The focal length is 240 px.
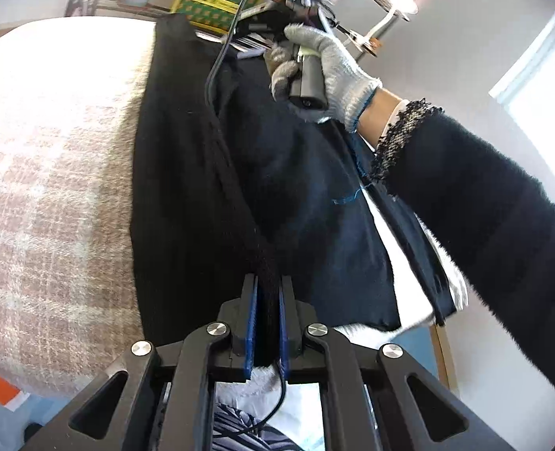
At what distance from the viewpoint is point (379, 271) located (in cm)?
27.6

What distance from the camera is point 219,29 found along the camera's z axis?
79.6cm

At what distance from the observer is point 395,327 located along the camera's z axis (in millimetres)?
247

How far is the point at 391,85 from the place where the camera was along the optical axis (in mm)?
1368

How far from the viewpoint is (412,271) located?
1.131 ft

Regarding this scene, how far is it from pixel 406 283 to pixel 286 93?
0.304m

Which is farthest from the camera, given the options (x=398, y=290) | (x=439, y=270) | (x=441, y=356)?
(x=441, y=356)

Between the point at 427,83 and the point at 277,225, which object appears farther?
the point at 427,83

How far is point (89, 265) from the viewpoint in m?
0.119

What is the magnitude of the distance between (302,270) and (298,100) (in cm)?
18.6

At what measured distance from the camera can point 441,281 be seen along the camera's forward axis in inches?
15.14

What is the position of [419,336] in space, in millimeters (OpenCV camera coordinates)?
(648, 499, 883)

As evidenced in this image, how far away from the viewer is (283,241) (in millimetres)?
216

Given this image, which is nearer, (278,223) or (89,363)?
(89,363)

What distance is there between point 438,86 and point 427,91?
0.309ft

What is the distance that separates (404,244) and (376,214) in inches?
2.92

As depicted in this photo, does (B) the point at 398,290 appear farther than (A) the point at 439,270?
No

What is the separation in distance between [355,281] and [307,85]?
22.2 cm

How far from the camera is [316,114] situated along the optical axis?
26.0 centimetres

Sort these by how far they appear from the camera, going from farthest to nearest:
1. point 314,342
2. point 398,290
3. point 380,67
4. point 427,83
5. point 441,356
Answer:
point 380,67 > point 427,83 > point 441,356 > point 398,290 > point 314,342

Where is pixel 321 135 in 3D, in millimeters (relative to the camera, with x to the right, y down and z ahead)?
(73, -146, 374)

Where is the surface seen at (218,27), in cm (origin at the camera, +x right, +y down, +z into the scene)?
(-24.7, -87.2, 78.6)

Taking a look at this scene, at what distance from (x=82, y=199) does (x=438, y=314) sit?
1.623ft
